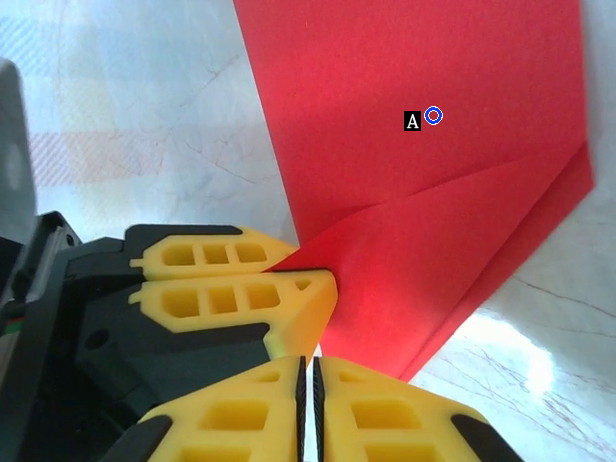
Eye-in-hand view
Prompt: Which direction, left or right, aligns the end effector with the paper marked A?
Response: Right, as far as I can tell.

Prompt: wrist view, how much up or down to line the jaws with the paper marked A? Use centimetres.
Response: 5.6 cm up in the tool frame.

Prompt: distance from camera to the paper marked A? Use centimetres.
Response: 9.9 cm, roughly.

